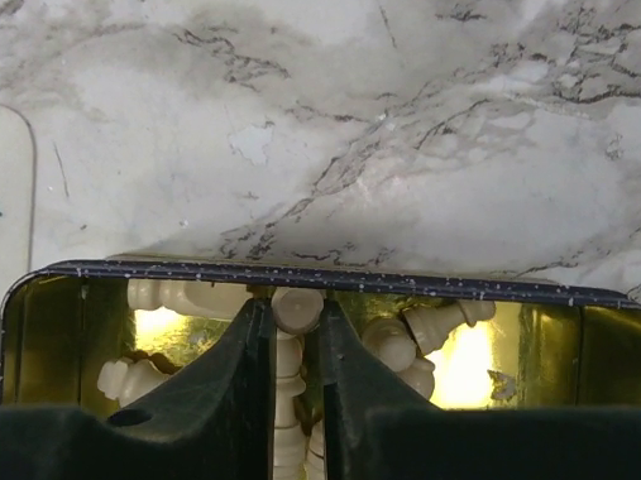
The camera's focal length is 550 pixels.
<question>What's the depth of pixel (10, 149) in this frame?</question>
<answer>~19.2 cm</answer>
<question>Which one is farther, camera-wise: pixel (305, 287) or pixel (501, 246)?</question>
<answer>pixel (501, 246)</answer>
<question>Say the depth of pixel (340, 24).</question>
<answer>~19.1 cm</answer>
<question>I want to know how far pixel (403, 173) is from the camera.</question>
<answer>~19.1 cm</answer>
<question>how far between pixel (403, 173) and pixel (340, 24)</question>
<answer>~5.6 cm</answer>
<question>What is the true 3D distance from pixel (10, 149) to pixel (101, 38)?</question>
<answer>~5.1 cm</answer>
